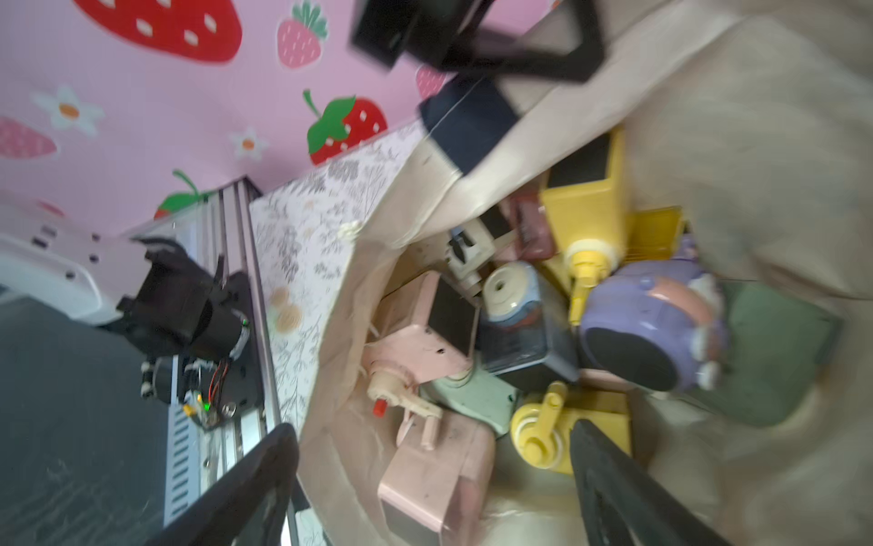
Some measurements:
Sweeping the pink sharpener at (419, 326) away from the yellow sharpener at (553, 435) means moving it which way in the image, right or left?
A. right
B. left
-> B.
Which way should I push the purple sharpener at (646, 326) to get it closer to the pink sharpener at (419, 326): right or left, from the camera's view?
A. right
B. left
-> B.
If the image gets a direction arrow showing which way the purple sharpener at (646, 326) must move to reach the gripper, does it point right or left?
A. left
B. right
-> A.
